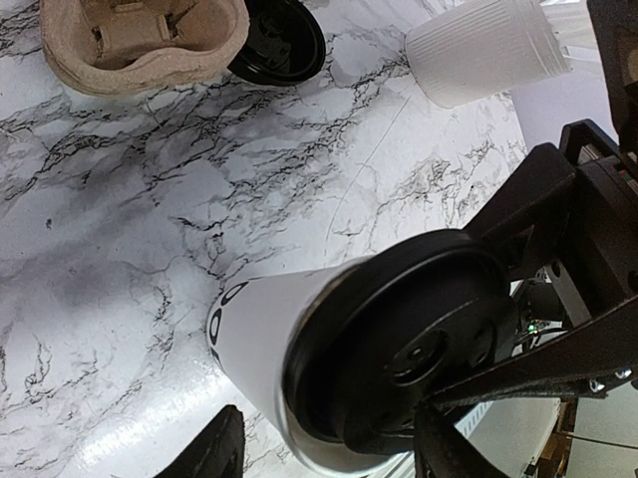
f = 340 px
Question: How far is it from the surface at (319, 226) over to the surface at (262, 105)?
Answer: 9.4 cm

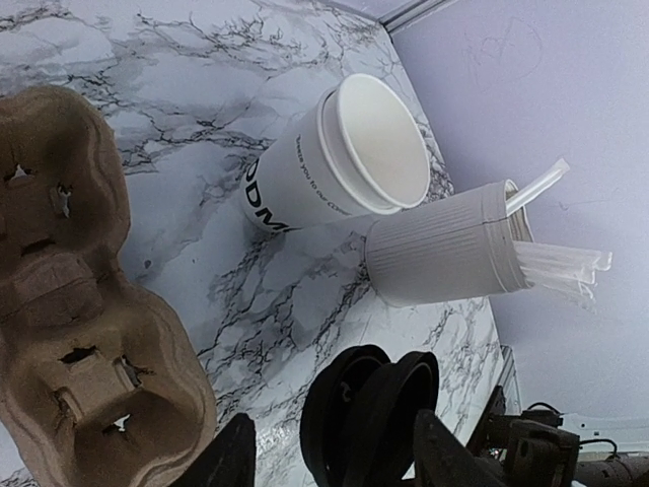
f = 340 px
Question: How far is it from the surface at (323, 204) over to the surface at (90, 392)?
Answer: 17.8 cm

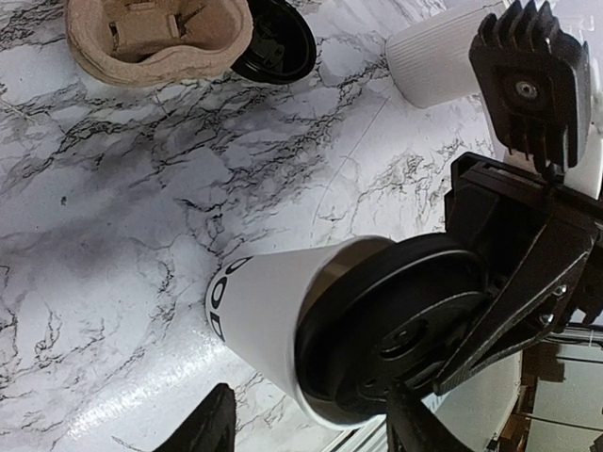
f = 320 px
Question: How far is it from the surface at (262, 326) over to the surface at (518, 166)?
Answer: 14.1 cm

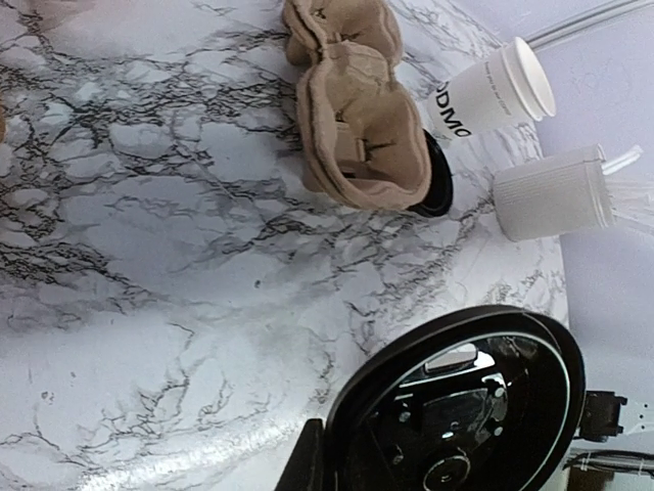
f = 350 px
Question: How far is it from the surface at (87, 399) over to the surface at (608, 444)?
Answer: 98.9 cm

